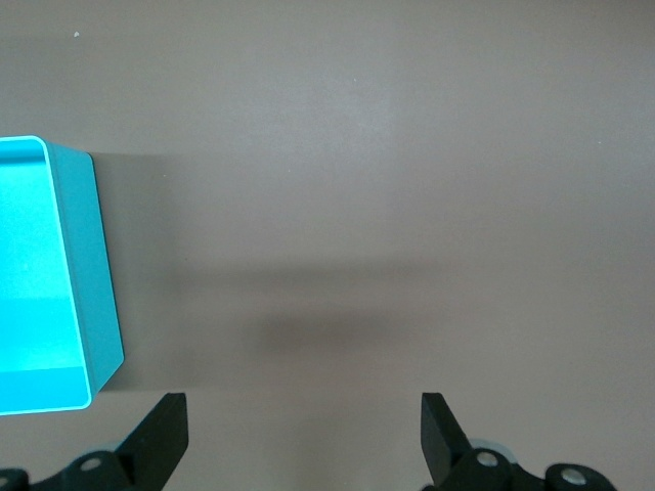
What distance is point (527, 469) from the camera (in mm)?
628

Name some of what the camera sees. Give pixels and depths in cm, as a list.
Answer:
- bin wall (90,277): 49.6 cm

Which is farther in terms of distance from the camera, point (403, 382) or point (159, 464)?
point (403, 382)

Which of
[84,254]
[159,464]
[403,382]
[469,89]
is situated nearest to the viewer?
[159,464]

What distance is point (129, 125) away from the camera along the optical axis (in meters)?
0.521

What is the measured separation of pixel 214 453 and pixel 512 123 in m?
0.651

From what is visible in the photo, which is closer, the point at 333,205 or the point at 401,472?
the point at 333,205

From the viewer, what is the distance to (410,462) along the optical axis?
0.621 metres

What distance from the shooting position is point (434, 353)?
58.8 cm

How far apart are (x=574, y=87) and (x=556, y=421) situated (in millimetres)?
495

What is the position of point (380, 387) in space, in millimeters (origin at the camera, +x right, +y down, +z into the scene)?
(75, 207, 596)

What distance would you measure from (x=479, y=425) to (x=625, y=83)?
0.528 meters

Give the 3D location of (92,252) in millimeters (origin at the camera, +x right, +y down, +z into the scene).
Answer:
(-307, 3, 507)

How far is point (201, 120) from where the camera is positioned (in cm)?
52.2

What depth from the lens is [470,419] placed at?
609 millimetres

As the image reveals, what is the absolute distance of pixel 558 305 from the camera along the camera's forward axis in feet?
1.900

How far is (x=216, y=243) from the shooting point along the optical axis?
1.809 ft

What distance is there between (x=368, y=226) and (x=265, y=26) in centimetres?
29.2
